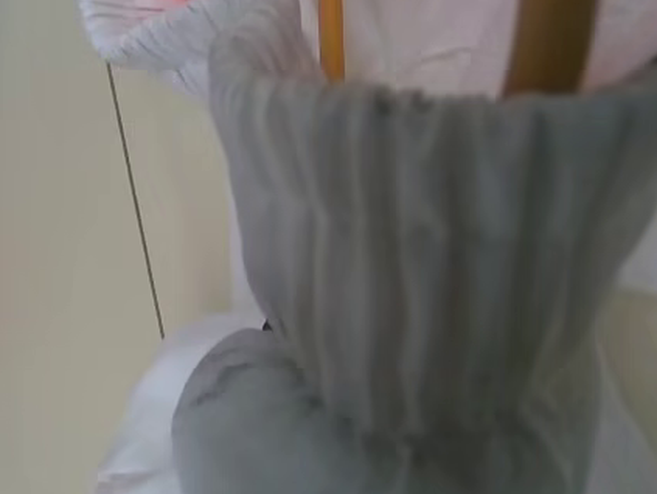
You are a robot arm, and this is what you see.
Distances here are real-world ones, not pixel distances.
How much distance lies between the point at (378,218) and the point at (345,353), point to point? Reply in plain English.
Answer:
The vector from the point at (378,218) to the point at (345,353) has a length of 1.8 cm.
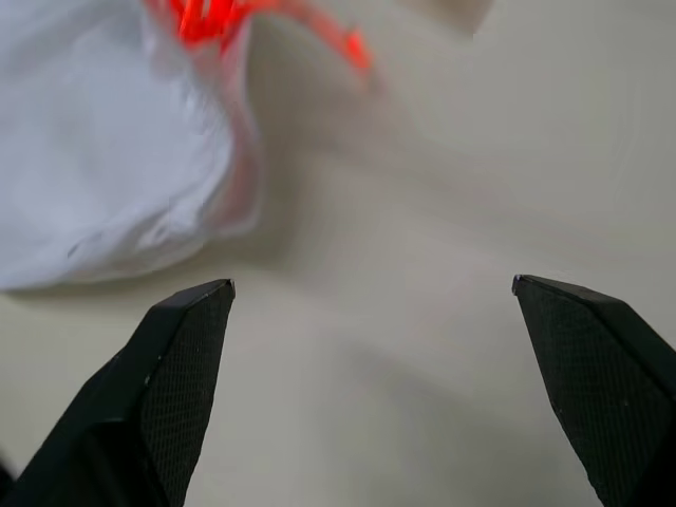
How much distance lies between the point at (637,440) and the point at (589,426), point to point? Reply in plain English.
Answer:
The vector from the point at (637,440) to the point at (589,426) has a length of 1.1 cm.
